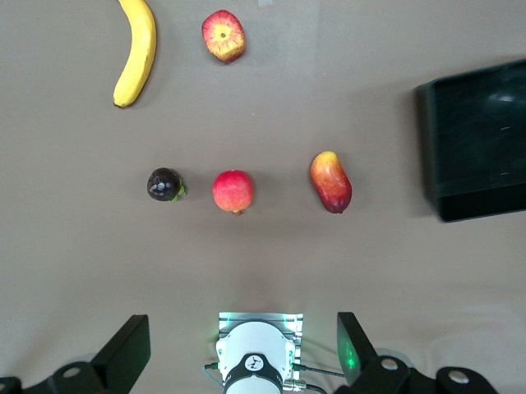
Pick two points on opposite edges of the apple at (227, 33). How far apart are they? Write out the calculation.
True span ≈ 6.1 cm
Endpoints: (206, 44), (242, 27)
Span in the image = sqrt((242 - 206)^2 + (44 - 27)^2) = 40 px
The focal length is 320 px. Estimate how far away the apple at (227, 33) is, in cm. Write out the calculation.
Distance from the camera = focal length * true span / span in the image = 320 * 6.1 / 40 = 48.8 cm
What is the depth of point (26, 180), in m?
0.627
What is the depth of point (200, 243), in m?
0.675
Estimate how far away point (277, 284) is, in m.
0.709
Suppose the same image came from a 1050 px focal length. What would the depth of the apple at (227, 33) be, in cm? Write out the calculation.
Distance from the camera = focal length * true span / span in the image = 1050 * 6.1 / 40 = 160.1 cm
